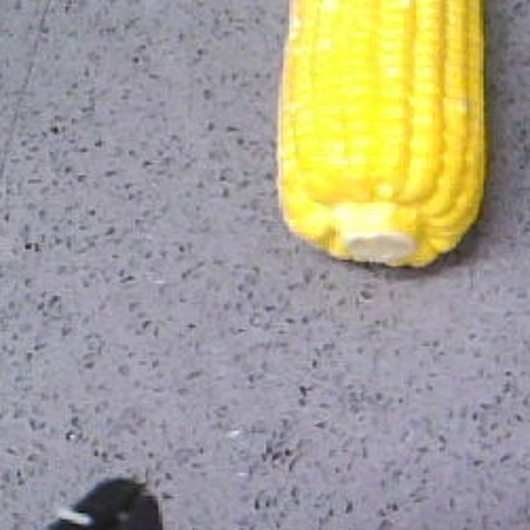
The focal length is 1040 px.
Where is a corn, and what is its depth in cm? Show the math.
Pixel: (381, 87)
Opposite edges: (290, 23), (480, 23)
Size in pixels = 480 - 290 = 190 px
True size ≈ 4.8 cm
Distance = focal length · true size / size in pixels = 1040 · 4.8 / 190 = 26.3 cm
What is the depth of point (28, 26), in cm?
31.1
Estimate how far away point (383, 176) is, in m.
0.236
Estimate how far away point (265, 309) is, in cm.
26.5
